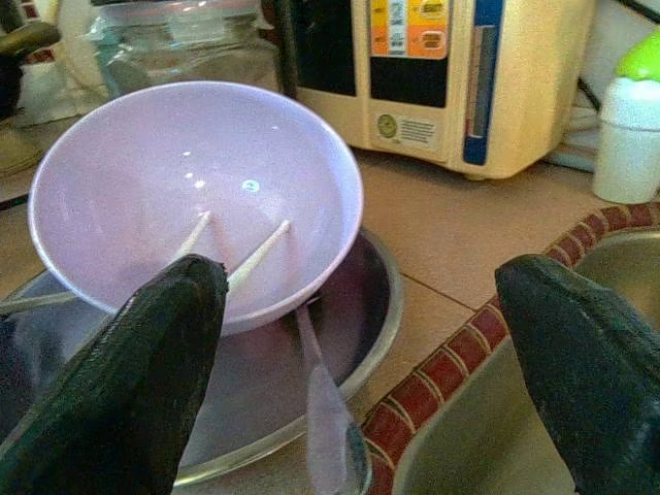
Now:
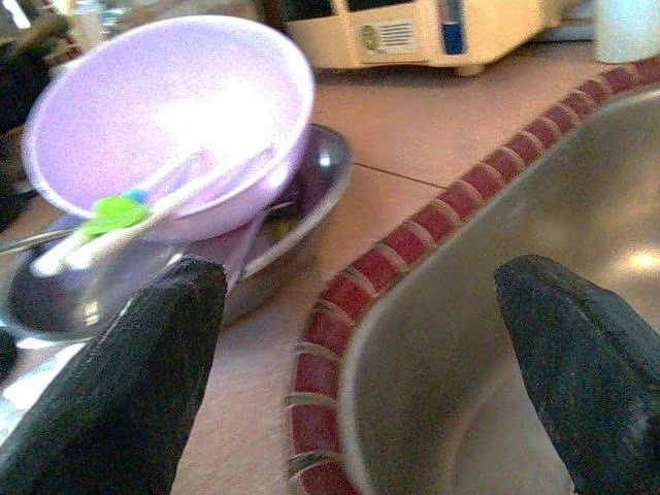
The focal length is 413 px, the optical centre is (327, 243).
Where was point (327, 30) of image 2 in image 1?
[341, 107]
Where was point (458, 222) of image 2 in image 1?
[488, 350]
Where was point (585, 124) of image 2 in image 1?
[589, 256]
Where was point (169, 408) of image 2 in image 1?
on the gripper
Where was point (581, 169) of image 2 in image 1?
hidden
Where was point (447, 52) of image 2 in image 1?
[465, 159]
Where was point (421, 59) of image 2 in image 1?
[437, 159]
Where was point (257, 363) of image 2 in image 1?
out of view
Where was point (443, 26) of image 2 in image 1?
[467, 137]
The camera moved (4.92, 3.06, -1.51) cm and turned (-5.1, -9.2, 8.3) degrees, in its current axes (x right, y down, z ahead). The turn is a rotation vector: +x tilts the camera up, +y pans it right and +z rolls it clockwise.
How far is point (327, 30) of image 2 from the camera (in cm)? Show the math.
Same point in image 1: (341, 107)
Lens distortion: small
Without the rotation = (341, 107) rotated by (5.1, 9.2, -8.3) degrees = (386, 57)
Shift in x = 386 − 327 = 59 px
Pixels from centre = 386 − 327 = 59 px
Depth = (focal length × move right − pixels from centre × move ahead) ÷ shift = (413 × 4.92 − 59 × (-1.51)) ÷ 59 = (2031.96 − (-89.09)) ÷ 59 = 2121.05 ÷ 59 = 36.0 cm
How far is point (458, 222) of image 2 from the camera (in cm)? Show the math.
Same point in image 1: (488, 350)
Lens distortion: small
Without the rotation = (488, 350) rotated by (5.1, 9.2, -8.3) degrees = (579, 288)
Shift in x = 579 − 458 = 121 px
Pixels from centre = 579 − 327 = 252 px
Depth = (focal length × move right − pixels from centre × move ahead) ÷ shift = (413 × 4.92 − 252 × (-1.51)) ÷ 121 = (2031.96 − (-380.52)) ÷ 121 = 2412.48 ÷ 121 = 19.9 cm
